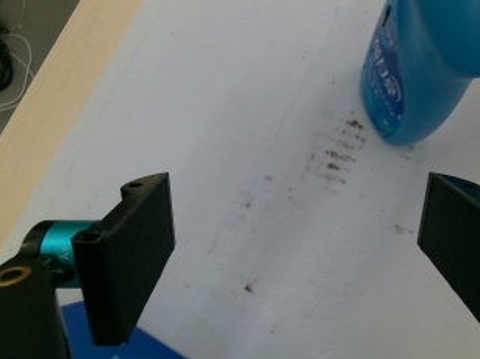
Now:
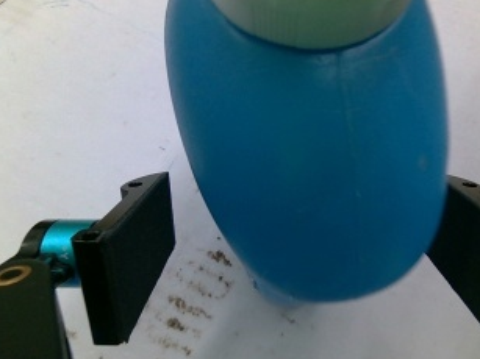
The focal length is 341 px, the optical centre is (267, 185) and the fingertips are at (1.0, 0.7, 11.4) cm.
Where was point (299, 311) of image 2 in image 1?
[414, 151]
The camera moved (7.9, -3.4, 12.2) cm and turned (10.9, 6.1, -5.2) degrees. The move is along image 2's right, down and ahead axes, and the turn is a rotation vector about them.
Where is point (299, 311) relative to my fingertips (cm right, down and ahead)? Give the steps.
In image 1: (414, 151)
Lens distortion: small
Corrected for the turn = (414, 151) rotated by (-10.9, -6.1, 5.2) degrees = (372, 227)
Shift in y = 227 - 311 = -84 px
Pixels from centre = 227 - 185 = 42 px
Depth = (focal length * move down - pixels from centre * move ahead) / shift = (341 * (-3.4) - 42 * 12.2) / (-84) = (-1159.4 - 512.4) / (-84) = -1671.8 / (-84) = 19.9 cm
Right of the camera = (x - centre x) * depth / focal length = (299 - 267) * 19.9 / 341 = 1.9 cm
Down from the camera = (y - centre y) * depth / focal length = (311 - 185) * 19.9 / 341 = 7.4 cm
From the fingertips = (right, down, depth) - fingertips = (1.9, 7.4, 19.9) - (1.0, 0.7, 11.4) = (0.9, 6.7, 8.5) cm
Would closing now pinch that exact spot? no
